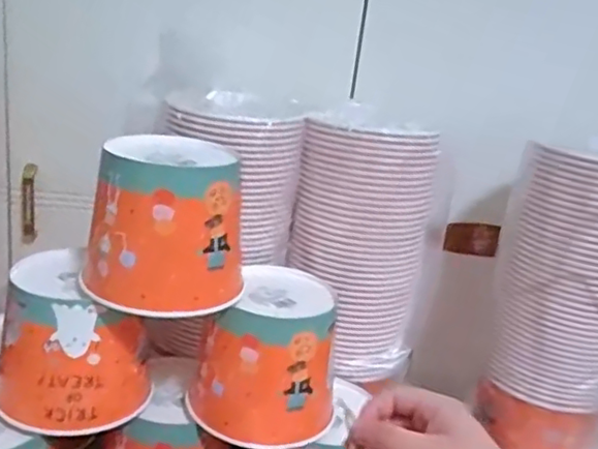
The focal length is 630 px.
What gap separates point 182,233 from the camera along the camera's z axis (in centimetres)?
55.0

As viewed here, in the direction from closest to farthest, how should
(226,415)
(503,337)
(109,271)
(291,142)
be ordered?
(109,271), (226,415), (291,142), (503,337)

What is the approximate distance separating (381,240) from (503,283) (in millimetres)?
177

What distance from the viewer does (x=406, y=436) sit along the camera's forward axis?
1.249 ft

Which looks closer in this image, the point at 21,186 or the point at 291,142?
the point at 291,142

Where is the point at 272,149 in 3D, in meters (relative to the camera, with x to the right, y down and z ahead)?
(-0.031, -0.085, 0.715)

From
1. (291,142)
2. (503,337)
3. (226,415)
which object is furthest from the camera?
(503,337)

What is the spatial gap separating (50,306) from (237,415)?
206 mm

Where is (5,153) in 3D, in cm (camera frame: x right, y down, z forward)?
(-40.7, -9.8, 85.8)

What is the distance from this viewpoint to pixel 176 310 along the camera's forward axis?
0.562 meters

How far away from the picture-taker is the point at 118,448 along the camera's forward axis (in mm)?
651

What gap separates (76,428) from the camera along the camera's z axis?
59.5cm

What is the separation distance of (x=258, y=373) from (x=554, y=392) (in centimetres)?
38.7

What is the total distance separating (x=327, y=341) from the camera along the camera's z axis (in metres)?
0.626

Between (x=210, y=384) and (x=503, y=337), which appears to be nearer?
(x=210, y=384)

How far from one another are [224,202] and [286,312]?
0.135 metres

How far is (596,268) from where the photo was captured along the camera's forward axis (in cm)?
71.6

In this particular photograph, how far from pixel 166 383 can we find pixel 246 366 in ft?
0.552

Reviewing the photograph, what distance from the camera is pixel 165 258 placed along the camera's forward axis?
0.548 metres

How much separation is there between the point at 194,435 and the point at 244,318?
14.2 centimetres

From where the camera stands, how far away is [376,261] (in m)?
0.764

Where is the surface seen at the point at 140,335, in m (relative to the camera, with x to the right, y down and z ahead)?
(-0.160, 0.112, 0.631)

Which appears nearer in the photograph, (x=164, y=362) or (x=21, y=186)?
(x=164, y=362)
